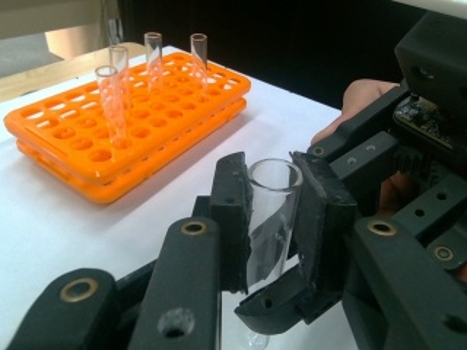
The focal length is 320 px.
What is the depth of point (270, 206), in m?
0.09
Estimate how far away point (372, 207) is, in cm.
15.3
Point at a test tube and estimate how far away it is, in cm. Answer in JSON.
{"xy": [151, 37], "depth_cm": 28.1}
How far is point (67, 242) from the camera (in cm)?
24.6
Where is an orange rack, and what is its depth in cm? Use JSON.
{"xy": [59, 127], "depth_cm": 27.4}
